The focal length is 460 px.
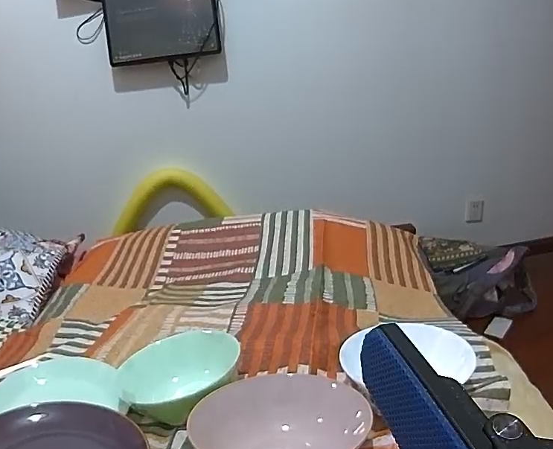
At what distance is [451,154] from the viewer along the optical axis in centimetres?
181.0

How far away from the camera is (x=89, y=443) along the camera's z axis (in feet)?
1.302

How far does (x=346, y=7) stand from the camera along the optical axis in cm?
156.3

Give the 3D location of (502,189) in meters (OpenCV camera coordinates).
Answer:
(1.034, -0.140, 1.904)

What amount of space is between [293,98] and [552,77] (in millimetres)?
1250

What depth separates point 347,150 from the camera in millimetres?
1745

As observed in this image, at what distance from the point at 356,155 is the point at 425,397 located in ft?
5.612

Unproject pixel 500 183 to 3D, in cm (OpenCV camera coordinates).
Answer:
(102.1, -16.5, 189.2)

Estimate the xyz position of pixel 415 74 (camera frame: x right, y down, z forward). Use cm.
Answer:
(56.5, -56.5, 167.8)

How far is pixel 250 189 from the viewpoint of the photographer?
1.749 meters

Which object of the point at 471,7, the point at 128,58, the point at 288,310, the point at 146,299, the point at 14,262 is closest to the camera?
the point at 288,310

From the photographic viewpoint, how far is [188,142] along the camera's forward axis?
5.445 feet

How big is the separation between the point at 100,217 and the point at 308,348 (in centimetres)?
139.3

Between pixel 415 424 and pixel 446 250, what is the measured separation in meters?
1.699

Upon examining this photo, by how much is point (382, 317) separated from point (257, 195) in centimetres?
114.6

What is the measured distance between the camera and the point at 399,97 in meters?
1.702

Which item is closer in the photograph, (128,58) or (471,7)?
(128,58)

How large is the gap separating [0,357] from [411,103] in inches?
63.52

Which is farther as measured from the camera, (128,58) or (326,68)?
(326,68)

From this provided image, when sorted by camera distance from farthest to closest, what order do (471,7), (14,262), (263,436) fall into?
(471,7) → (14,262) → (263,436)

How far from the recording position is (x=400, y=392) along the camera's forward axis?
0.107 metres

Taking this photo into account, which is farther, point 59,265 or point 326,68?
point 326,68

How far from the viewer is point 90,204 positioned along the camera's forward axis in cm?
168.7
